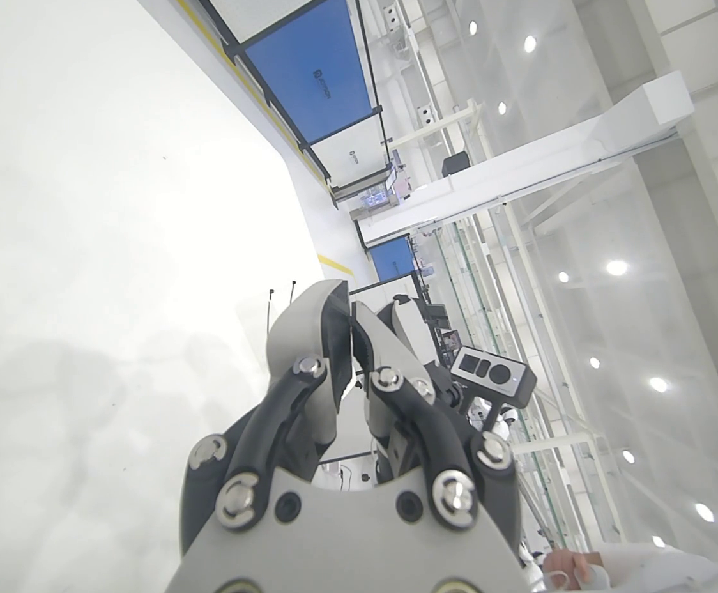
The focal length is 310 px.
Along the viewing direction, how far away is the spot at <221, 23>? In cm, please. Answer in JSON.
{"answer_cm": 150.0}

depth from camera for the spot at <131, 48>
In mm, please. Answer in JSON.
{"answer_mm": 284}

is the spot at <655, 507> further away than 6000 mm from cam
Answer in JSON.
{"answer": false}

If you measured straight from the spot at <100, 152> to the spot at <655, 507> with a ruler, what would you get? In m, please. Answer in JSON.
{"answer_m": 5.636}

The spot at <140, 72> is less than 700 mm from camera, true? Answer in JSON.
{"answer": true}

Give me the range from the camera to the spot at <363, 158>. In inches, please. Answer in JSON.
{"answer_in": 127.2}

